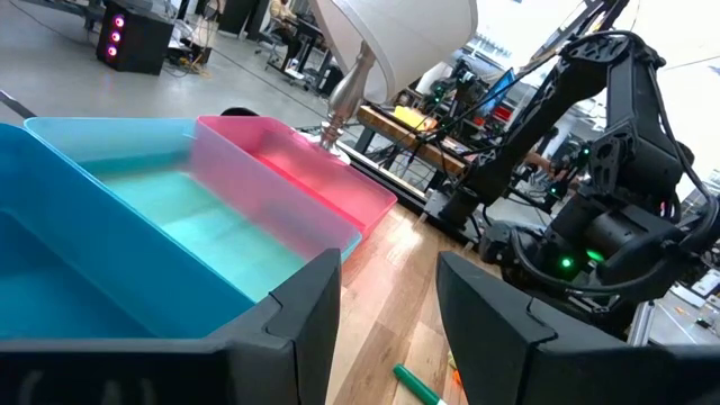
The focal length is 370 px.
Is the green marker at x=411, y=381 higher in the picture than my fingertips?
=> no
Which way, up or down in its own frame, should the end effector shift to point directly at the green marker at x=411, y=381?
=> down
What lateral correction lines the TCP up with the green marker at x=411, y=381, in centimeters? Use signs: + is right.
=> 3
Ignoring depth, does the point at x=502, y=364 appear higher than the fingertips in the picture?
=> no
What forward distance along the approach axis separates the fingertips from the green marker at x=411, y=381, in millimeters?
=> 155
